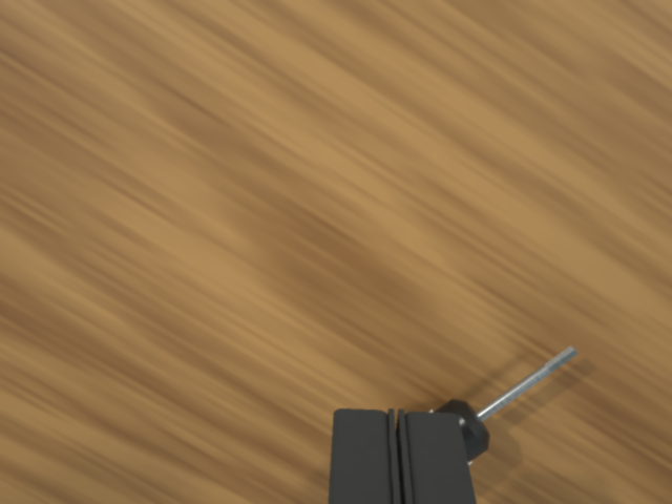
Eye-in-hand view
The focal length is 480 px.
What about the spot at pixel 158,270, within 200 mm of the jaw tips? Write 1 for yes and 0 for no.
1
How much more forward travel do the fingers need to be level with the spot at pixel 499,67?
about 85 mm
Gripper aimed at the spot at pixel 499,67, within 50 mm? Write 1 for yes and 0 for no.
0
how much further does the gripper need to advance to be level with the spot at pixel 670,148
about 78 mm
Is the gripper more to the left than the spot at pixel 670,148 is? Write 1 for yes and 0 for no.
1
